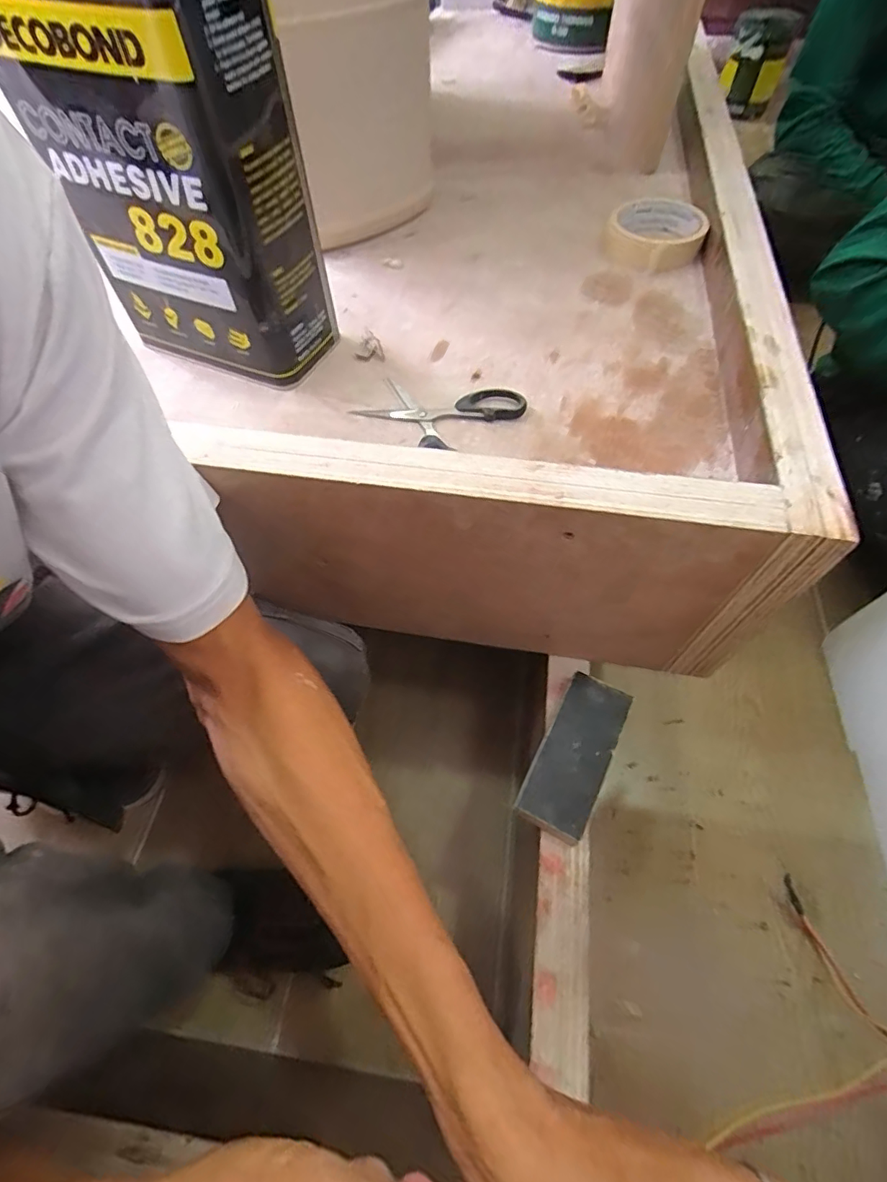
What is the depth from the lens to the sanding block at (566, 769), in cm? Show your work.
Edge pixels: (606, 684), (544, 830)
Physical size across the line of sight ≈ 12.7 cm
Size in the image = √((606 − 544)² + (830 − 684)²) = 159 px
Focal length ≈ 520 px
Distance = focal length × physical size / size in the image = 520 × 12.7 / 159 = 41.5 cm
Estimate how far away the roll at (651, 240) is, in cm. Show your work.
Edge pixels: (605, 236), (707, 236)
Physical size across the line of sight ≈ 10.2 cm
Size in the image = 707 − 605 = 102 px
Distance = focal length × physical size / size in the image = 520 × 10.2 / 102 = 52.0 cm
